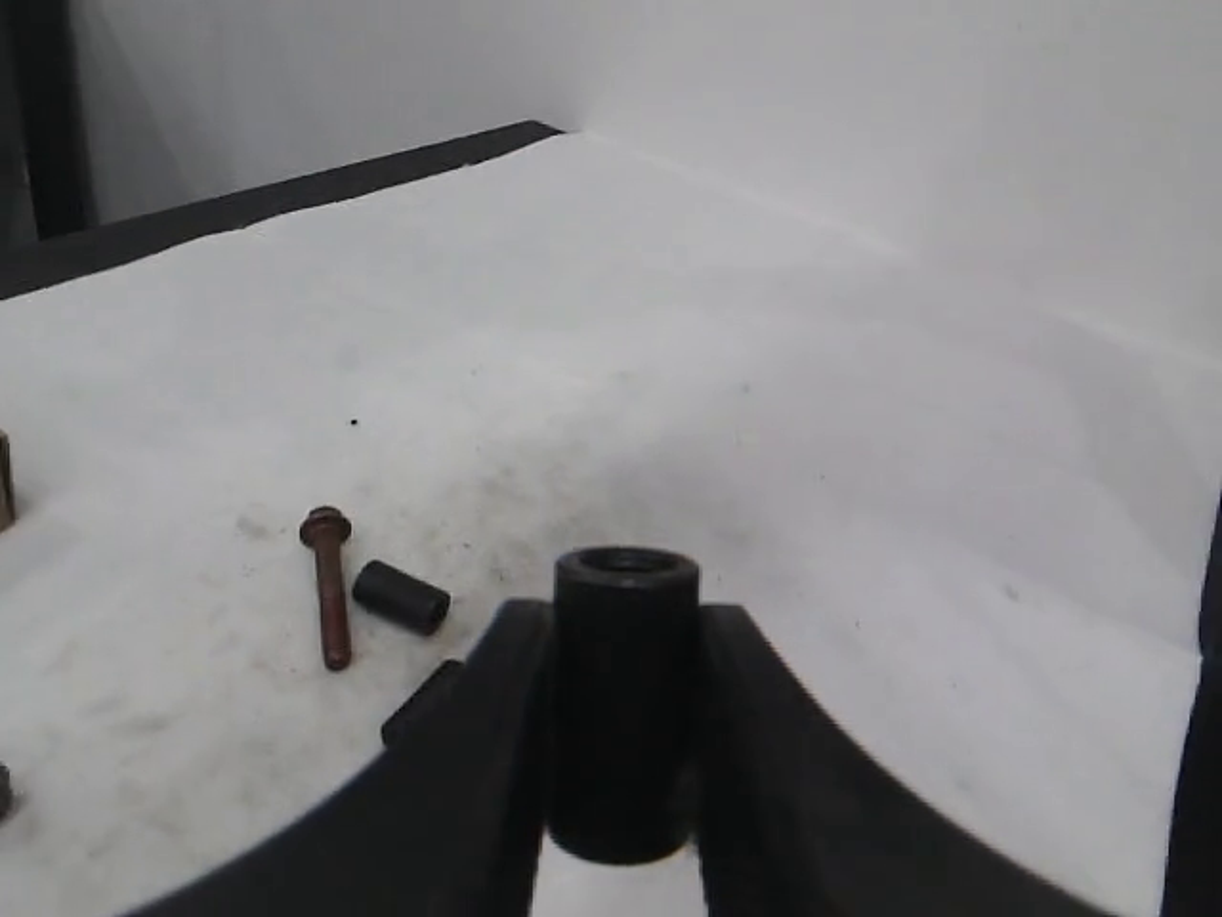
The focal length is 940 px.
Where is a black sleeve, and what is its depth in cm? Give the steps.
Pixel: (627, 707)
Opposite edges: (621, 864), (629, 547)
Apparent size = sqrt((629 - 621)^2 + (864 - 547)^2) = 317 px
Physical size ≈ 3.6 cm
Distance = focal length * physical size / apparent size = 940 * 3.6 / 317 = 10.7 cm
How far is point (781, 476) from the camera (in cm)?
48.0
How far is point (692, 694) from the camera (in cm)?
10.9
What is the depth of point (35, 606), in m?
0.345
